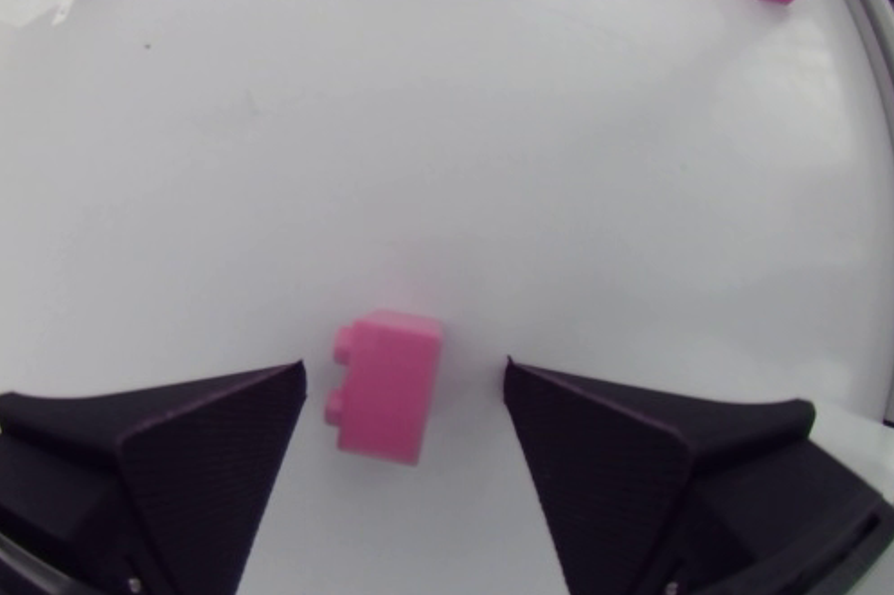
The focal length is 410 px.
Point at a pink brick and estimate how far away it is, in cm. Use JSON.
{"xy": [387, 347], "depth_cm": 8.8}
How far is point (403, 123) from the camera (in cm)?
11.9
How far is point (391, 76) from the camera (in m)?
0.120
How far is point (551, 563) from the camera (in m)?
0.112
